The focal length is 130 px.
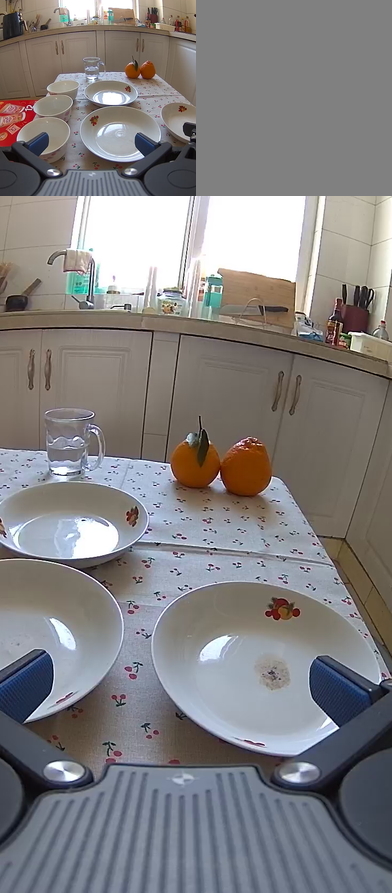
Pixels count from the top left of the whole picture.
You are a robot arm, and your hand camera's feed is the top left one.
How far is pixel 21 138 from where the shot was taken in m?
0.227

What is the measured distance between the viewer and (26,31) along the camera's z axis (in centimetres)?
121.5

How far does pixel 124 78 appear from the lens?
0.639 m

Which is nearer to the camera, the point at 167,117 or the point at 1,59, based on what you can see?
the point at 167,117

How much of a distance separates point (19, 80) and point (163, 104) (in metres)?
1.477

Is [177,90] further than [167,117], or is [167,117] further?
[177,90]

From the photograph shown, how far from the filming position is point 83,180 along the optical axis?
51mm

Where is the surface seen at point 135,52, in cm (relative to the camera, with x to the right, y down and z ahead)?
(40.6, -48.0, 131.0)

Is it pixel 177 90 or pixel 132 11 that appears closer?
pixel 177 90

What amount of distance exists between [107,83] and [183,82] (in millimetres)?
1026

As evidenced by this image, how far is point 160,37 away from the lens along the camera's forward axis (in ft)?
4.032

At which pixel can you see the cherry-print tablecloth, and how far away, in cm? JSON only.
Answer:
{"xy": [155, 88], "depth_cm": 54.3}

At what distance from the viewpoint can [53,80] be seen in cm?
138.5

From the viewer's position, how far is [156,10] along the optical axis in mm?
1399

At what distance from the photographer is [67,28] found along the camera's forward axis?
3.639 ft

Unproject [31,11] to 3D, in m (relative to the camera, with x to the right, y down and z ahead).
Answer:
(-0.882, -1.200, 1.340)

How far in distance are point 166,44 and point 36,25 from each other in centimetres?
164.8

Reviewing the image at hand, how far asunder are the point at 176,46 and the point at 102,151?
4.515ft
